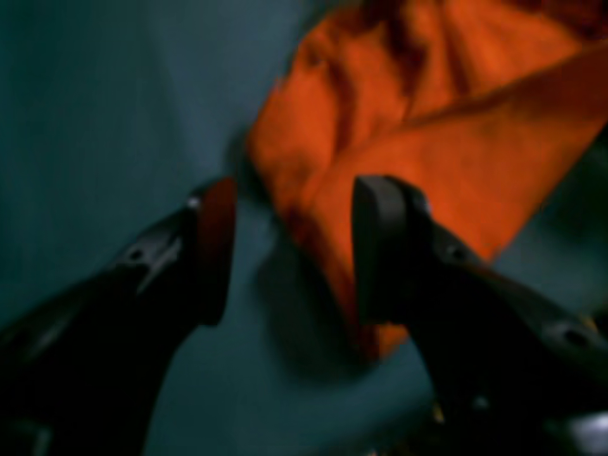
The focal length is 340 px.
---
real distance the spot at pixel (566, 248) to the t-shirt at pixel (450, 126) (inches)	4.8
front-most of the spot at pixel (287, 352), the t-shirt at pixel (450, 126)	spot at pixel (287, 352)
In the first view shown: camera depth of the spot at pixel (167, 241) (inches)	3.4
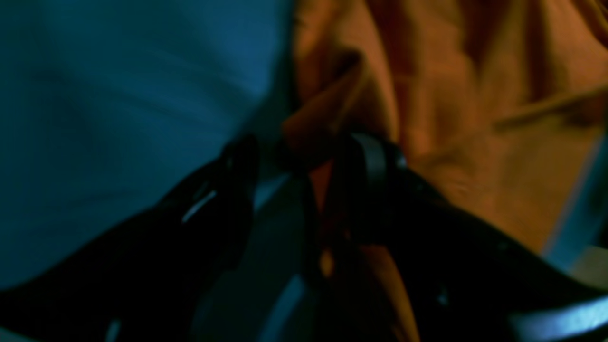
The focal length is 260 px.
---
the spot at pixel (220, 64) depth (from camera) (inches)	4.0
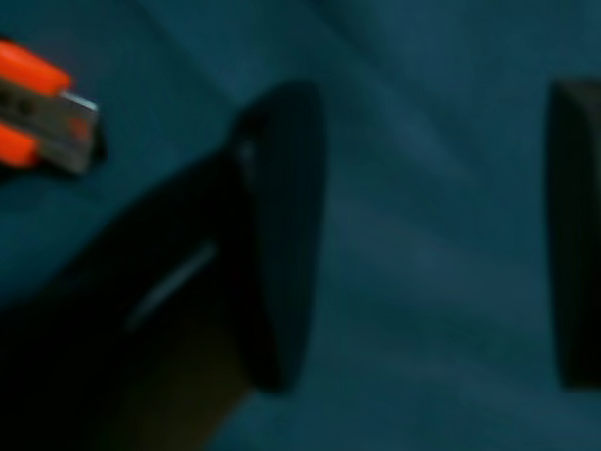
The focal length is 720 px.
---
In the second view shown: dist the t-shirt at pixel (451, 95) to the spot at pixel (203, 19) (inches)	4.8
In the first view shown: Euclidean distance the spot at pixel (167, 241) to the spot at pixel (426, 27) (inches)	12.0
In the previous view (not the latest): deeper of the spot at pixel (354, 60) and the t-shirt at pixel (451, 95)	t-shirt at pixel (451, 95)
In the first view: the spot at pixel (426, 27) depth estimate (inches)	11.5
